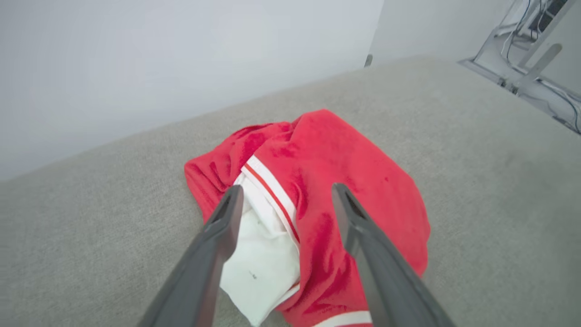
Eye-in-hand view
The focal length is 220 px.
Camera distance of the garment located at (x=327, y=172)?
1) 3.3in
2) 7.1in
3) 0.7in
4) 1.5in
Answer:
2)
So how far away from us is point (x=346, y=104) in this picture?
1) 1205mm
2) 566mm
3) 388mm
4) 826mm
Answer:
3)
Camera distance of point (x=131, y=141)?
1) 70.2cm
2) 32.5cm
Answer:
2)
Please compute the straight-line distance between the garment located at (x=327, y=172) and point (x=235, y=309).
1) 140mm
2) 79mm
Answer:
1)
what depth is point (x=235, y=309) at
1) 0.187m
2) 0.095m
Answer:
1)
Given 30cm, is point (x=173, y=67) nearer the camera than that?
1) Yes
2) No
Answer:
2)
